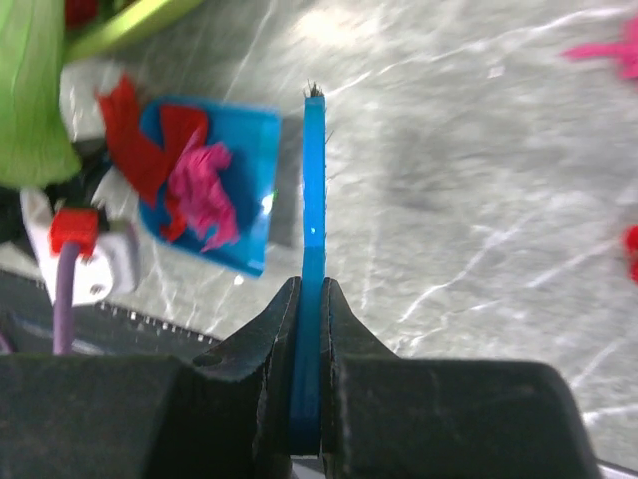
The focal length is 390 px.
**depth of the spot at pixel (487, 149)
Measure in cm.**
26.9 cm

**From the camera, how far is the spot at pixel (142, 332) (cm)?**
42.3 cm

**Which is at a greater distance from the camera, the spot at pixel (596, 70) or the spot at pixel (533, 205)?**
the spot at pixel (533, 205)

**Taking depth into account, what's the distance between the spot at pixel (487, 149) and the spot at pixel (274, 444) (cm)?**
25.7 cm

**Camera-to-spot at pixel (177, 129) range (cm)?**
30.0 cm

